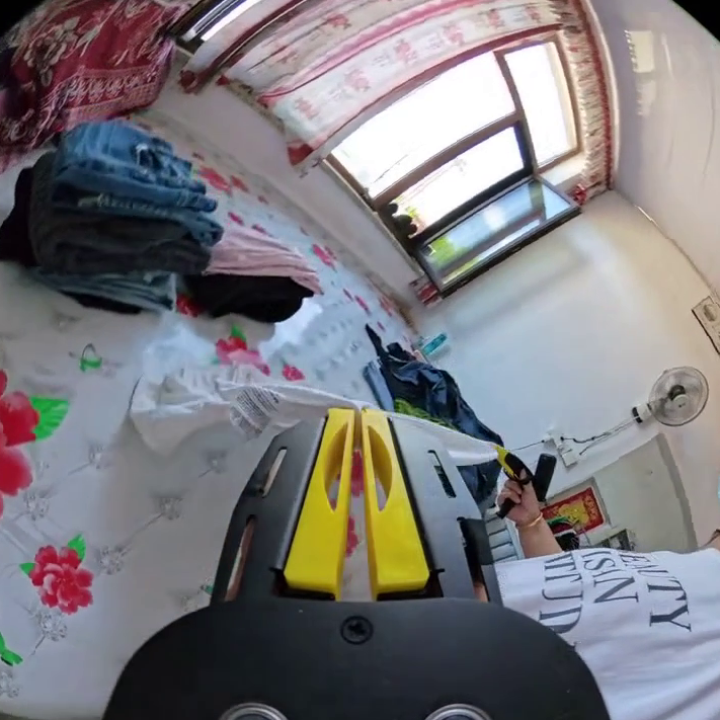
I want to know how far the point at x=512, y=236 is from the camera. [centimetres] 238.4 cm
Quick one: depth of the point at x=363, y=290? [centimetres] 206.1 cm
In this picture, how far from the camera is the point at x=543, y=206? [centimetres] 225.7 cm
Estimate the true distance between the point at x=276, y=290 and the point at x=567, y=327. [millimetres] 2347 mm
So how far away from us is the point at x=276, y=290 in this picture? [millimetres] 728 mm
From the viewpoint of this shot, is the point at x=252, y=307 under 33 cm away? Nope
